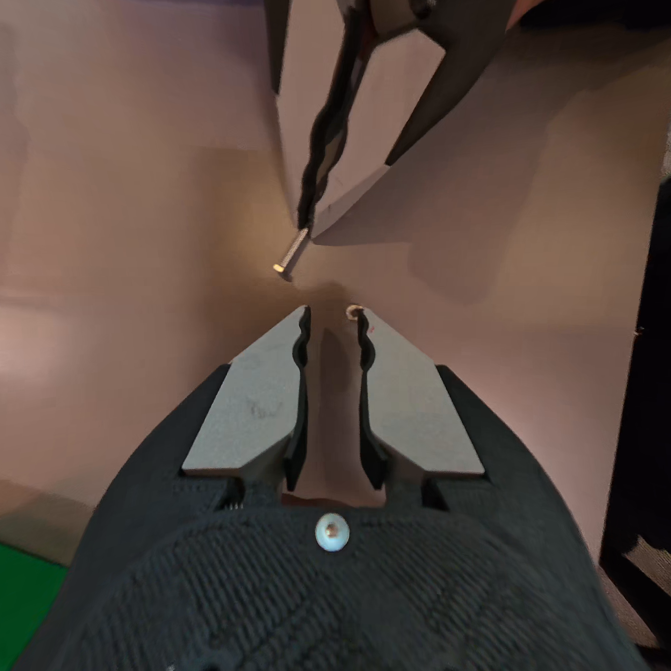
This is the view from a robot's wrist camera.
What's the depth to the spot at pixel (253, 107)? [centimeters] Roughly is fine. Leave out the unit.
19
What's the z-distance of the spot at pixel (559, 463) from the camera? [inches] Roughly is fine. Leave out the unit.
7
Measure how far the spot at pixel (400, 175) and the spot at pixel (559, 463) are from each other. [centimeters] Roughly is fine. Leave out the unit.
20
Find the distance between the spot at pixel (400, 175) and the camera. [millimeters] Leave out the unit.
178
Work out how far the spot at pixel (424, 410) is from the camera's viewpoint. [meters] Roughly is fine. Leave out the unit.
0.08
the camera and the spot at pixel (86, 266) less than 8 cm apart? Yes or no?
no
